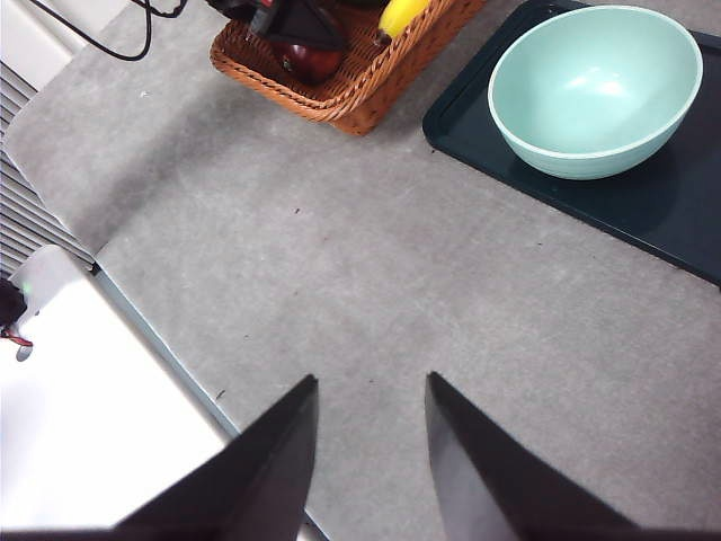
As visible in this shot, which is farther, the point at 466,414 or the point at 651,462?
the point at 651,462

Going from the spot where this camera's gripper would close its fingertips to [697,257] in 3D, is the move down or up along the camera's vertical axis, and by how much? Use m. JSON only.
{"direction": "up", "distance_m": 0.036}

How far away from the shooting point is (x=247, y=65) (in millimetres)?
486

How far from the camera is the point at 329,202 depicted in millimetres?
416

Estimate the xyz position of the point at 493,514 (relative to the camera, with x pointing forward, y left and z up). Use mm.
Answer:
(74, -18, -36)

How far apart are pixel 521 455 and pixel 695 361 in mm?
244

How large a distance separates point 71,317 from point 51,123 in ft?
1.020

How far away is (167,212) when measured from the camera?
0.483 meters

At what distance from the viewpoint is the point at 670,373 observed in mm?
276

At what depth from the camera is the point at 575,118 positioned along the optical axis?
0.362m

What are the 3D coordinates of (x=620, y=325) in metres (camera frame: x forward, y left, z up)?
(0.296, -0.145, -0.033)

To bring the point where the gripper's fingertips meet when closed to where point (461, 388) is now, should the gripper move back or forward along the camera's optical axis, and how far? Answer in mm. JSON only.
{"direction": "forward", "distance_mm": 189}

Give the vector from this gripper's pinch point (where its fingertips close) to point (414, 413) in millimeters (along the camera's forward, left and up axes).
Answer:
(192, -27, -60)

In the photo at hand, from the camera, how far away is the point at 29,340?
0.470 metres

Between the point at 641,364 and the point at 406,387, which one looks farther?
the point at 406,387

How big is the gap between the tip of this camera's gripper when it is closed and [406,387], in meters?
0.207

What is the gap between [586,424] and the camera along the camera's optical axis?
11.02 inches

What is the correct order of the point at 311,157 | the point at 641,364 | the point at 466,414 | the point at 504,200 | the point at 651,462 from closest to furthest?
the point at 466,414 < the point at 651,462 < the point at 641,364 < the point at 504,200 < the point at 311,157

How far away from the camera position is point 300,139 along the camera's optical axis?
1.517 ft

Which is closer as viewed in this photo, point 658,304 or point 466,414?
point 466,414

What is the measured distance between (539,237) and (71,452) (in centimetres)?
38.6

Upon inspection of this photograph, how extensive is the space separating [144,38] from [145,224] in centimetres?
30.4

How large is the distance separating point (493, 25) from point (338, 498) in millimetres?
392

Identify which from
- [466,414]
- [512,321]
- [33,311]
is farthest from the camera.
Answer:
[33,311]

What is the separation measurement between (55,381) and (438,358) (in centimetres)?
33.4

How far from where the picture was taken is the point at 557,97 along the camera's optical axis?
36.7cm

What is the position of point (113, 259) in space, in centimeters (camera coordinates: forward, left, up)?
(48.0, 24.1, 0.9)
